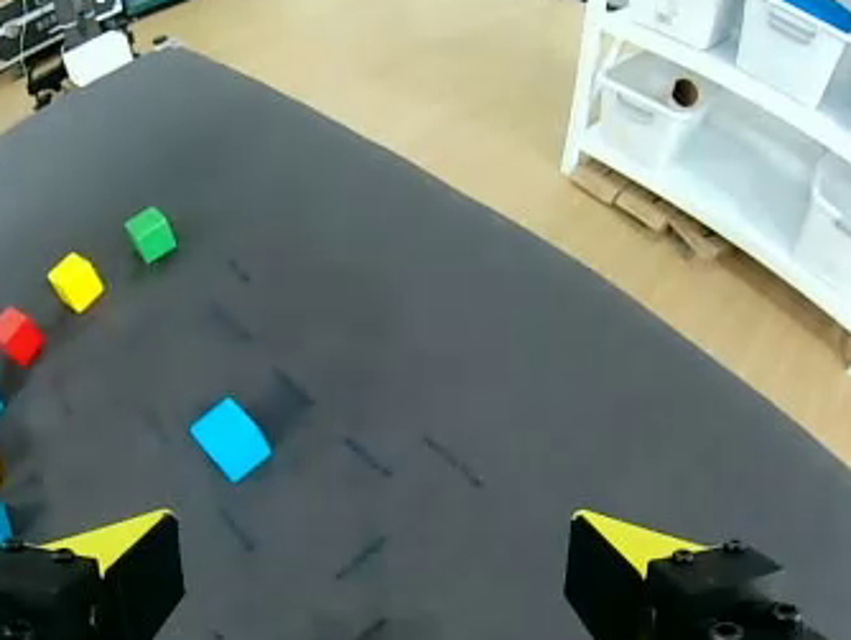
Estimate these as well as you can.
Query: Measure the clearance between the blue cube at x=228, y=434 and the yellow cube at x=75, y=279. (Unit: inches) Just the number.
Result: 6.8
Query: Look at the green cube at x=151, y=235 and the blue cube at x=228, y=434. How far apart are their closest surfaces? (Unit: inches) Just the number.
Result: 6.9
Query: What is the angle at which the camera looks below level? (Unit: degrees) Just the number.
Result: 52
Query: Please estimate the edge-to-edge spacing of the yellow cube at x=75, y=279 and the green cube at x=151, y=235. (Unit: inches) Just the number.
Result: 1.4
